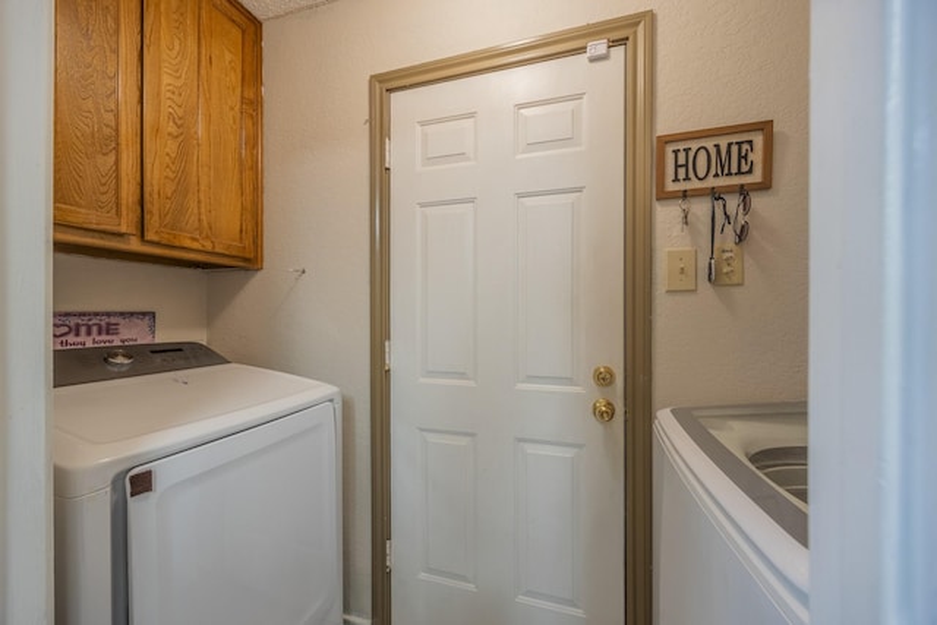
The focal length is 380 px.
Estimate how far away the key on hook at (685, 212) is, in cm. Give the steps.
Opposite edges: (682, 191), (687, 227)
Physical size ≈ 10.8 cm
Apparent size = √((687 − 682)² + (227 − 191)²) = 36 px
Depth = focal length × physical size / apparent size = 380 × 10.8 / 36 = 114.0 cm
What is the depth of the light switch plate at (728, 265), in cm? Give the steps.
Opposite edges: (728, 243), (728, 286)
Physical size ≈ 12.1 cm
Apparent size = 286 − 243 = 43 px
Depth = focal length × physical size / apparent size = 380 × 12.1 / 43 = 106.9 cm
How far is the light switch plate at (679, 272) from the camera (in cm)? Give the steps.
Opposite edges: (681, 247), (681, 292)
Physical size ≈ 13.2 cm
Apparent size = 292 − 247 = 45 px
Depth = focal length × physical size / apparent size = 380 × 13.2 / 45 = 111.5 cm
